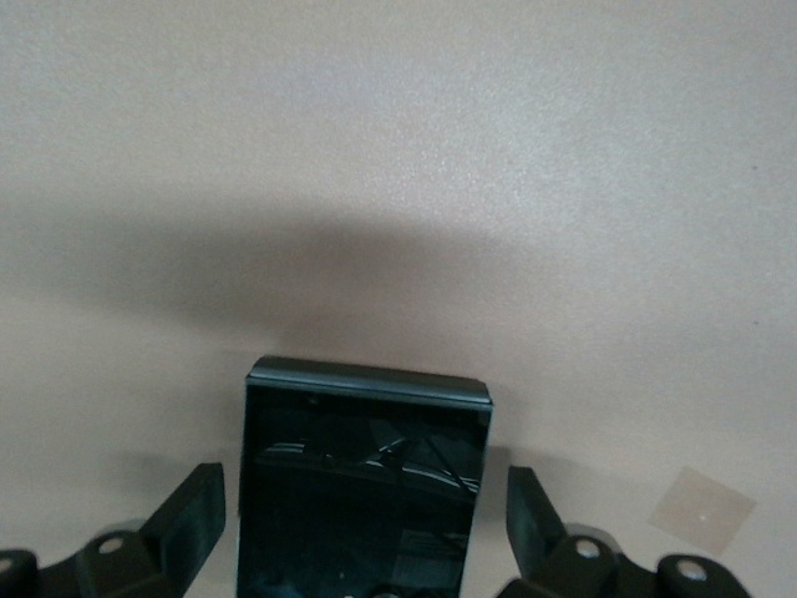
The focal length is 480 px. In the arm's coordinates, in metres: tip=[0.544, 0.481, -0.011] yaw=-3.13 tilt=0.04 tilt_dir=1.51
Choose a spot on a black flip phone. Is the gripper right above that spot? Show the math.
Black flip phone: pixel (361, 498)
Going straight down, the gripper lands at: (369, 476)
Offset right in the picture ≈ 0.000 m
Offset up in the picture ≈ 0.006 m (as if seen from straight overhead; perspective puts the point's pixel below the landing spot)
Picture right, in the arm's axes = (cos(yaw), sin(yaw)) = (cos(-3.13), sin(-3.13)) = (-1.000, -0.012)
Picture up, in the arm's axes = (-sin(yaw), cos(yaw)) = (0.012, -1.000)
Move = offset right × picture right + offset up × picture up = 0.000 × (-1.000, -0.012) + 0.006 × (0.012, -1.000) = (0.000, -0.006) m
Target = tip + move = (0.544, 0.481) + (0.000, -0.006) = (0.544, 0.475) m
Length of the move = √(0.000² + (-0.006)²) = 0.006 m
Lined up (within 0.02 m)? 0.006 < 0.02, so yes
